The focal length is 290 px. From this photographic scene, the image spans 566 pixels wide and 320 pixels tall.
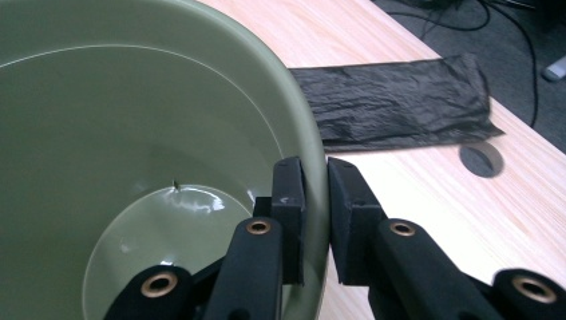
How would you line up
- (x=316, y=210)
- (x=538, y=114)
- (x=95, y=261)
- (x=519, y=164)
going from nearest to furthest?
(x=316, y=210) < (x=95, y=261) < (x=519, y=164) < (x=538, y=114)

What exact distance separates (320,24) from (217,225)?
0.34 m

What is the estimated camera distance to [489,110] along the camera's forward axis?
33.5 centimetres

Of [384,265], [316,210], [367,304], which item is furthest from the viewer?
[367,304]

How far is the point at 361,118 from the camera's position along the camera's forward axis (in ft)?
1.13

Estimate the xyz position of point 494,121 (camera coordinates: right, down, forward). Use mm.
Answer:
(258, -47, 352)

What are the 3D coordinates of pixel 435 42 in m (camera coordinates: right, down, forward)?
(0.710, -0.549, 1.343)

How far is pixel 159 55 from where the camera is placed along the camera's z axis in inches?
6.73

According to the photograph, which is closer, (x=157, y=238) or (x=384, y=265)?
(x=384, y=265)

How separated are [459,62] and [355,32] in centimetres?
14.3

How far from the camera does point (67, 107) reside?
0.18 m

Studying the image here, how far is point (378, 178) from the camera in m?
0.31

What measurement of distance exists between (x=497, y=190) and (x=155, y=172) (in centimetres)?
33.9

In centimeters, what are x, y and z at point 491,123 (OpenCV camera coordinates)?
(24.5, -4.2, 33.8)

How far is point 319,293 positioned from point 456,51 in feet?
5.14

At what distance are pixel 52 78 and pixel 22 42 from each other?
22 millimetres

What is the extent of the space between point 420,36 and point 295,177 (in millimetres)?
1541

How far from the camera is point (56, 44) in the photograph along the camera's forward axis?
16.4 centimetres

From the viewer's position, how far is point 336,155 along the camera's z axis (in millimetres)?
325

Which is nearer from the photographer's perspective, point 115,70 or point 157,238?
point 115,70

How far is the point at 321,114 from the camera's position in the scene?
345 millimetres

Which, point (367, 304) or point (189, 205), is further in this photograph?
point (367, 304)

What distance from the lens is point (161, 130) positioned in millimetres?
203
